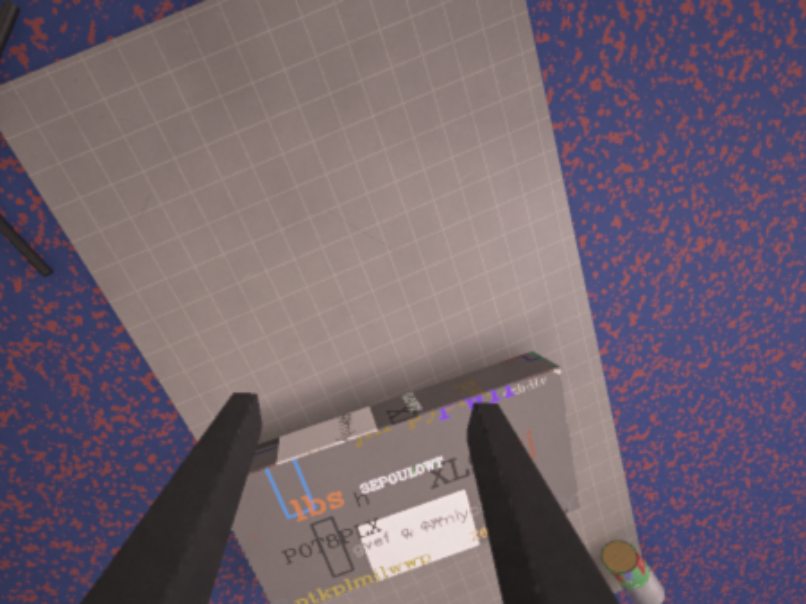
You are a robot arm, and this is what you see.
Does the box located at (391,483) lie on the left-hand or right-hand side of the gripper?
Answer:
right
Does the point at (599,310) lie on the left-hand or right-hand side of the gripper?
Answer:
right
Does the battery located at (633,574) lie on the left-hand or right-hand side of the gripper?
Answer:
right
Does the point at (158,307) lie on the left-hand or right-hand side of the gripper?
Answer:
left
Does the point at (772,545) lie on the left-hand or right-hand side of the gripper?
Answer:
right
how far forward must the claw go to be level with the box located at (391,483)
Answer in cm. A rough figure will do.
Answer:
6 centimeters from the fingertips.
